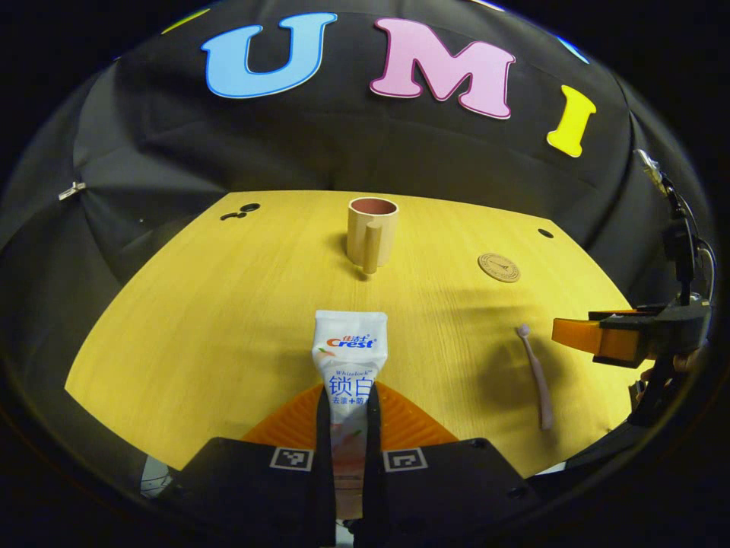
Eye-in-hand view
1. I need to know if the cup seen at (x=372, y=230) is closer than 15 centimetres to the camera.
No
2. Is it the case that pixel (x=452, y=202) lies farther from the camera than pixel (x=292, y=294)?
Yes
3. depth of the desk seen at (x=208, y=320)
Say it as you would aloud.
Twenty-eight centimetres
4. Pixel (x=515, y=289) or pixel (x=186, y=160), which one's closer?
Pixel (x=515, y=289)
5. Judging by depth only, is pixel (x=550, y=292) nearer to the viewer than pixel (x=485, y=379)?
No
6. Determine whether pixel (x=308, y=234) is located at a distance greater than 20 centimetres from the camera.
Yes
